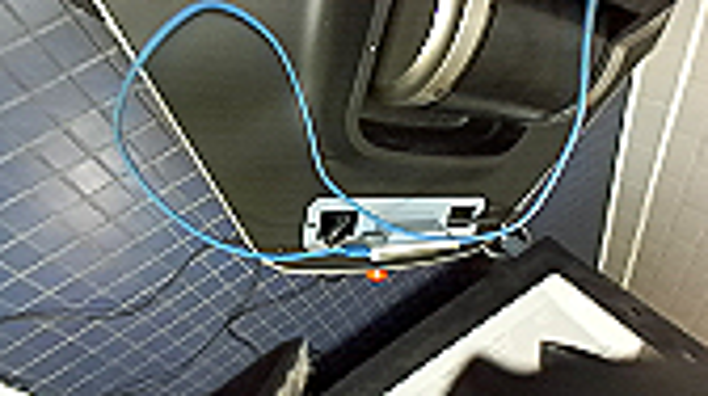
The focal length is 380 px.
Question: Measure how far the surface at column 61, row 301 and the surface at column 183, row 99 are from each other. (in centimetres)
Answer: 57.8cm.

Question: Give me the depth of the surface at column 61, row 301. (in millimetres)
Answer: 628mm.

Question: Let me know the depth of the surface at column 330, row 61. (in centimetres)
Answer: 27.9cm.

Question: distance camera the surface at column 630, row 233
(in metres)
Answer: 1.400m.

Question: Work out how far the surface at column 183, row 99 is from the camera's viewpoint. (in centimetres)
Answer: 24.8cm.

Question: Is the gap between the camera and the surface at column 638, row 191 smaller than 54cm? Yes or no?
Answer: No.

